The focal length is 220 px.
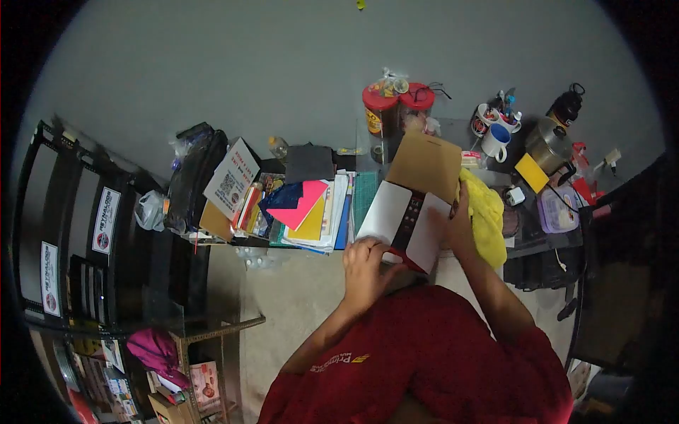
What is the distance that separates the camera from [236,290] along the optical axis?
5.198 feet

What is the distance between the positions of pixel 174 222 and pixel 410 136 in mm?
889

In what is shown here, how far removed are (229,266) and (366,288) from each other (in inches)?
65.03

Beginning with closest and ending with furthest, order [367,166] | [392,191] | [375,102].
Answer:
1. [392,191]
2. [375,102]
3. [367,166]

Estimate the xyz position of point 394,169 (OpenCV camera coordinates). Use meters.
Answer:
(0.111, -0.103, 0.456)

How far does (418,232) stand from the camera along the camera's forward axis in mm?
398

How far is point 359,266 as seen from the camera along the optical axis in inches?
15.50

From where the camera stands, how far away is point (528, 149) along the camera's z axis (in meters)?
0.527

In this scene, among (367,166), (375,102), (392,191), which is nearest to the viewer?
(392,191)

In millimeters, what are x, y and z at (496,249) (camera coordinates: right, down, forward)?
(455, 95, 523)

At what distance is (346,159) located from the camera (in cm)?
95.5

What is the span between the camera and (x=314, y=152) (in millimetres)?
904

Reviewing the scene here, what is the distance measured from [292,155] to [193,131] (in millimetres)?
480

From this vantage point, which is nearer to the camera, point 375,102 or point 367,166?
point 375,102

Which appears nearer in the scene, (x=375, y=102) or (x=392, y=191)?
(x=392, y=191)

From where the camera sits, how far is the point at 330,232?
0.804 metres

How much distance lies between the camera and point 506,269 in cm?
120.9

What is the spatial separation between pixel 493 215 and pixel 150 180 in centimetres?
235.5

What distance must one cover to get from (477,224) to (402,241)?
287 mm

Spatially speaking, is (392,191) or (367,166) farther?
(367,166)

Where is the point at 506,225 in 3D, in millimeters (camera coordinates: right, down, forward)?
(669, 32, 707)

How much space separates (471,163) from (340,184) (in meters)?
0.499

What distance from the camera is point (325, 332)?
0.374 m
